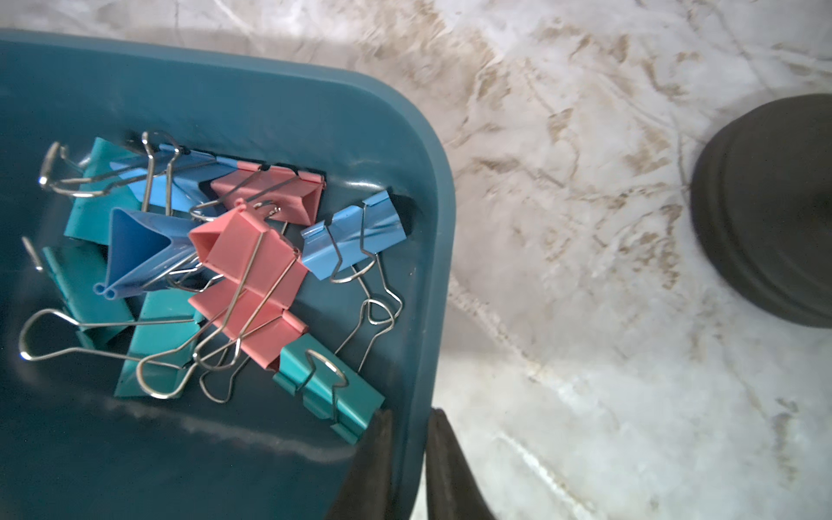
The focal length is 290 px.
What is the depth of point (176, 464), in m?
0.126
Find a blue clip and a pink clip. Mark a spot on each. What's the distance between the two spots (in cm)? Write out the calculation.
Blue clip: at (382, 228), depth ≈ 14.3 cm
Pink clip: at (296, 199), depth ≈ 14.5 cm
Difference across the image ≈ 4.5 cm
Depth difference = 14.5 - 14.3 = 0.2 cm
Straight-line distance = sqrt(difference across the image^2 + depth difference^2) = sqrt(4.5^2 + 0.2^2) = 4.5 cm
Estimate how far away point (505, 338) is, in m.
0.153
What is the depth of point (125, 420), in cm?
14.0
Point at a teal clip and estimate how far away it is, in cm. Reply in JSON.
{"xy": [166, 304], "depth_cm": 14.4}
